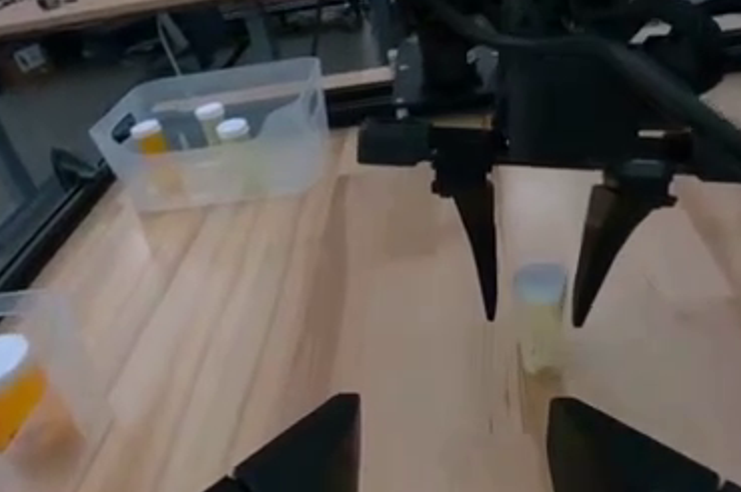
How much left-right adjustment before the fingers are lined up with the bottle located at <541, 315> in millimetres? Leave out the unit. Use signs: + is right.
+60

Forward gap along the gripper's pointing direction between gripper tips and the bottle located at <541, 315> in millimetres? Leave out the unit.
228

